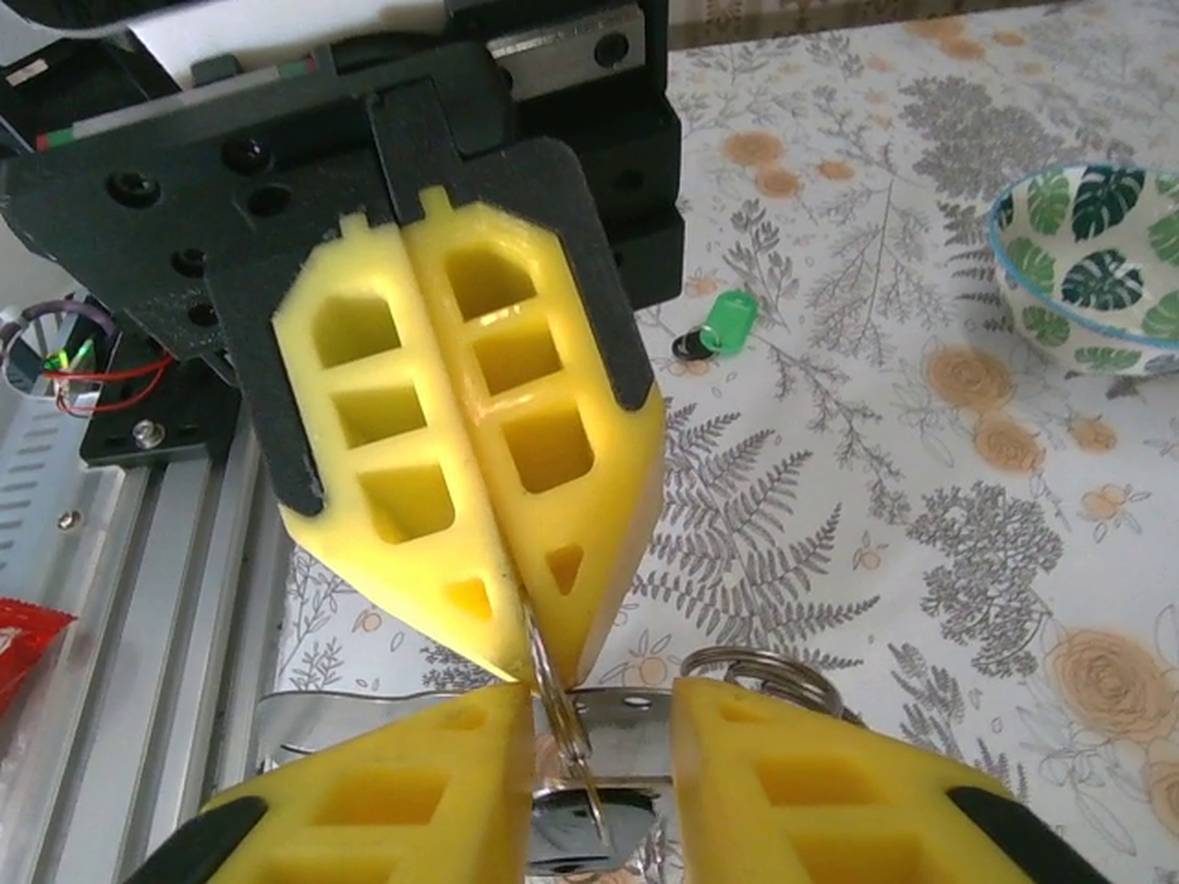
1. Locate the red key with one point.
red key not found
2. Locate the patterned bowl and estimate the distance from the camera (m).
1087,258, 0.363 m
